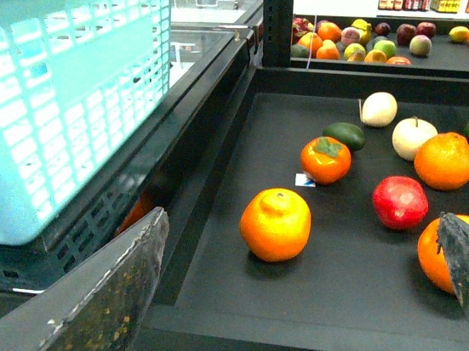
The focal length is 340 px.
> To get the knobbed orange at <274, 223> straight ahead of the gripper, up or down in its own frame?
down
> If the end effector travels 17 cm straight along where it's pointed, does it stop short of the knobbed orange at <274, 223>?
yes
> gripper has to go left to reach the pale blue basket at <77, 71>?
yes
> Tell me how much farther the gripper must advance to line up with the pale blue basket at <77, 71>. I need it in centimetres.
20.2 cm
